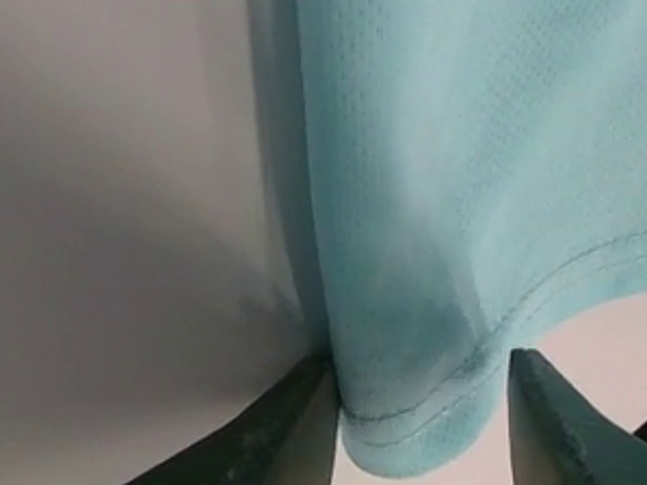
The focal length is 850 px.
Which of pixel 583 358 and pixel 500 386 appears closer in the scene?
pixel 500 386

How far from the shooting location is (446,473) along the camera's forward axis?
0.203 metres

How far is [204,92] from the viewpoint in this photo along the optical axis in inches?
4.22

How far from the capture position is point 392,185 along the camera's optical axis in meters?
0.121

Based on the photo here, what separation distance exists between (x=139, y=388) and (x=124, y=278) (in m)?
0.020

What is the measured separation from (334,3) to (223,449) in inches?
2.16

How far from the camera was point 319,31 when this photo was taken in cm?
10.6

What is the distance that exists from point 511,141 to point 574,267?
45 mm

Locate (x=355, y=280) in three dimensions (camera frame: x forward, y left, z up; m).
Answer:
(0.131, -0.005, -0.005)

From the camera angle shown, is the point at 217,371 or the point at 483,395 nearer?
the point at 217,371

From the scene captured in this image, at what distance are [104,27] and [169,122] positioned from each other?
1.5 cm

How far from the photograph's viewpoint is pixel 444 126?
12.3 cm

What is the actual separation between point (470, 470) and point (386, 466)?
0.200 ft

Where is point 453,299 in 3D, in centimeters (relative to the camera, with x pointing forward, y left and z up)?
(14.4, -2.2, -0.9)

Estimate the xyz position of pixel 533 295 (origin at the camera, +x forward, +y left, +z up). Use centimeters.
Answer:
(16.5, -4.2, -1.0)

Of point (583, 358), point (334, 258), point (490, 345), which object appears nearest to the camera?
point (334, 258)

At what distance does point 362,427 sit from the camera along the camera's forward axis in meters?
0.151

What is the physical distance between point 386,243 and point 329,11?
37mm

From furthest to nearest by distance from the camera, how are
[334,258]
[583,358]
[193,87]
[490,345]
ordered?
[583,358] > [490,345] > [334,258] > [193,87]

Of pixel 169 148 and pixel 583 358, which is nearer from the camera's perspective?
pixel 169 148

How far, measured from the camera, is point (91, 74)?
0.320ft

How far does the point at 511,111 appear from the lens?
0.435ft

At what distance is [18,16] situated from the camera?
0.295 ft
